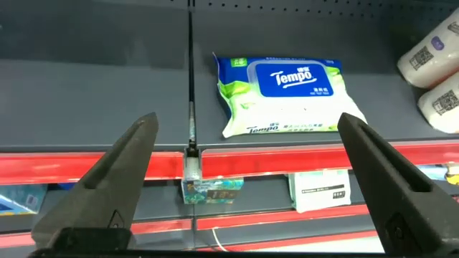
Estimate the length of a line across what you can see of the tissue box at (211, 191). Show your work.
Actual span ≈ 13.2 cm
Edge pixels: (183, 193), (239, 190)
Apparent span = sqrt((239 - 183)^2 + (193 - 190)^2) = 56 px
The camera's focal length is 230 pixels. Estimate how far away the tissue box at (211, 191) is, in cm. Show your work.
Depth = focal length * actual span / apparent span = 230 * 13.2 / 56 = 54.2 cm
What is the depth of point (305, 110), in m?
0.286
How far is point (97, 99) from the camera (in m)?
0.306
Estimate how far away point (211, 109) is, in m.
0.323
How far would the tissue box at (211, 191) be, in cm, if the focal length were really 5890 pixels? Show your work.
Depth = focal length * actual span / apparent span = 5890 * 13.2 / 56 = 1388.4 cm
